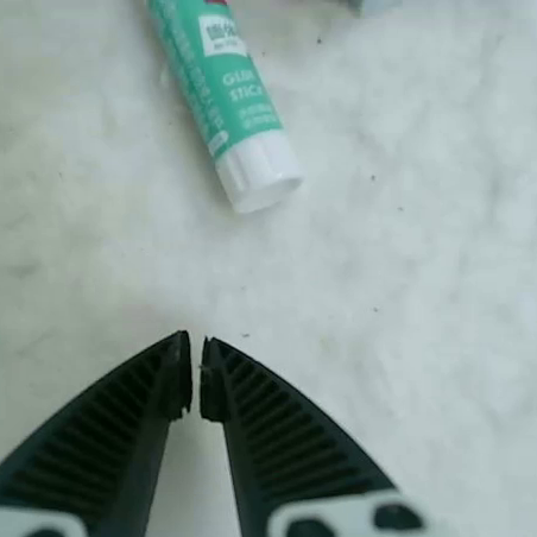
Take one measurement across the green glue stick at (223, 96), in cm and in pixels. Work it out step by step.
Physical size ≈ 2.1 cm
Opposite edges: (191, 111), (260, 80)
Size in the image = √((260 - 191)² + (111 - 80)²) = 76 px
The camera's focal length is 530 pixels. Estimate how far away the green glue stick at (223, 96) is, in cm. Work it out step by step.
Depth = focal length × physical size / size in the image = 530 × 2.1 / 76 = 14.6 cm
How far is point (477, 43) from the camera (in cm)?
15.5
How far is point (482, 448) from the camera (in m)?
0.154
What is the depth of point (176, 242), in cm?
16.1
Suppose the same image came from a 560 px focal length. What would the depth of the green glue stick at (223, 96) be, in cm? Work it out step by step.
Depth = focal length × physical size / size in the image = 560 × 2.1 / 76 = 15.5 cm
